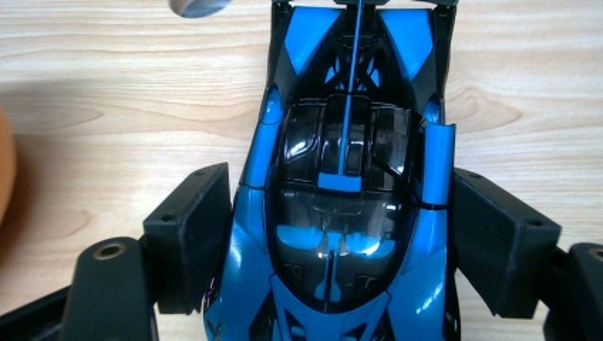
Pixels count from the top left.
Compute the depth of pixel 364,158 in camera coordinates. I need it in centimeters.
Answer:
8.1
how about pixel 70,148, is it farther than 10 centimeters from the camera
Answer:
Yep
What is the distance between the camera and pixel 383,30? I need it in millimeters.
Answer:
91
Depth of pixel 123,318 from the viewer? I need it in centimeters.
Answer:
4.7
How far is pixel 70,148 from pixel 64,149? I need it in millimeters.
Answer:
3
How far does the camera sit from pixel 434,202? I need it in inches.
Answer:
3.1
